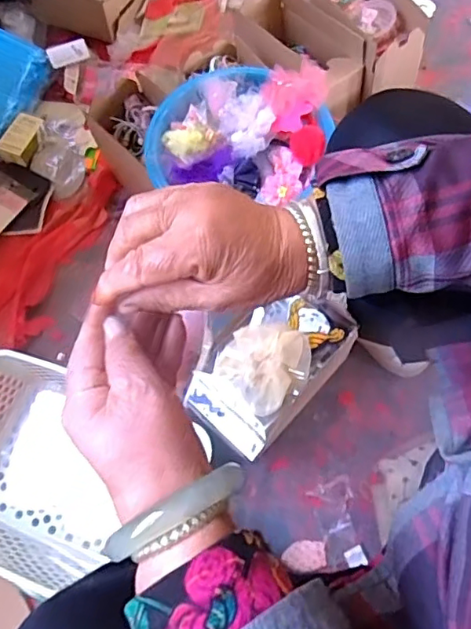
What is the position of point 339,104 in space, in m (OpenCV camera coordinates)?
(0.178, -0.359, 0.872)

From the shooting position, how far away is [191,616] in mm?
274

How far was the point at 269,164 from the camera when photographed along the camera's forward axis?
2.186 feet

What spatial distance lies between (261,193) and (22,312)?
1.417ft

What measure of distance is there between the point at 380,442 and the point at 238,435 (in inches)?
10.30

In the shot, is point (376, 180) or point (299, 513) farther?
point (299, 513)

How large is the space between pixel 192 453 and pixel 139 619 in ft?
0.240

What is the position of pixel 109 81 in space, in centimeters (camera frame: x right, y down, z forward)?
(-23.7, -44.2, 98.7)

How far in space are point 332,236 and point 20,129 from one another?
80.8 cm

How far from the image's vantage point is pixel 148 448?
291 millimetres

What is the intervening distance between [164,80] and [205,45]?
0.104 metres

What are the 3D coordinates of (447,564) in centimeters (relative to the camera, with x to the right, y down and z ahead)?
(11.6, 13.1, 31.8)

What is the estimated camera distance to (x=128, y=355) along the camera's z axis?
317mm

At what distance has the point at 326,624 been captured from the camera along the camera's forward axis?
28.8 cm

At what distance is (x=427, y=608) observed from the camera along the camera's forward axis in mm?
335

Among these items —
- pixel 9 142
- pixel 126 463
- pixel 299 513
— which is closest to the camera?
pixel 126 463

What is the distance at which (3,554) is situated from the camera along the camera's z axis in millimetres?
650

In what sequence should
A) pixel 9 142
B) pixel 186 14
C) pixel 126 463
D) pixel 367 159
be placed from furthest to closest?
pixel 186 14 → pixel 9 142 → pixel 367 159 → pixel 126 463

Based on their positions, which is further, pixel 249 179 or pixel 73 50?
pixel 73 50

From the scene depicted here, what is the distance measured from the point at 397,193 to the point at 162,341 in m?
0.173

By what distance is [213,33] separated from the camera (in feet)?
3.313

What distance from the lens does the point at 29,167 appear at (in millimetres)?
950

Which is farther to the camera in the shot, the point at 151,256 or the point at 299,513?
the point at 299,513
